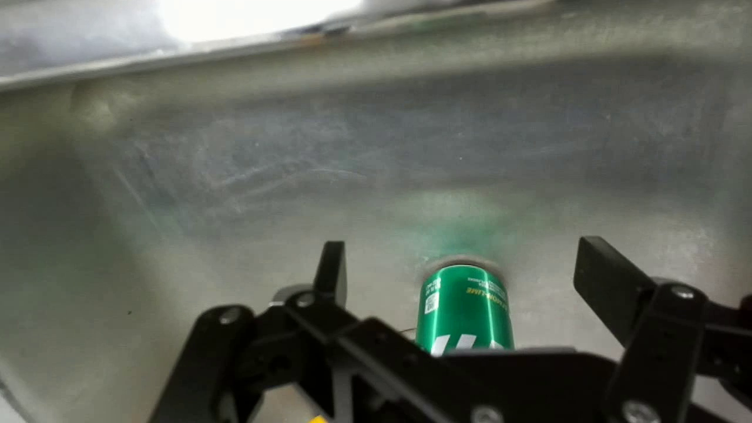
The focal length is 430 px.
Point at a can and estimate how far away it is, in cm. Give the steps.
Location: (463, 309)
Edges: (419, 308), (508, 300)
Size in the image = √((508 - 419)² + (308 - 300)²) = 89 px
Real size ≈ 4.9 cm
Depth = focal length · real size / size in the image = 430 · 4.9 / 89 = 23.7 cm
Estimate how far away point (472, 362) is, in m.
0.094
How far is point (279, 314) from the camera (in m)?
0.117
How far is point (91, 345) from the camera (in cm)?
23.6
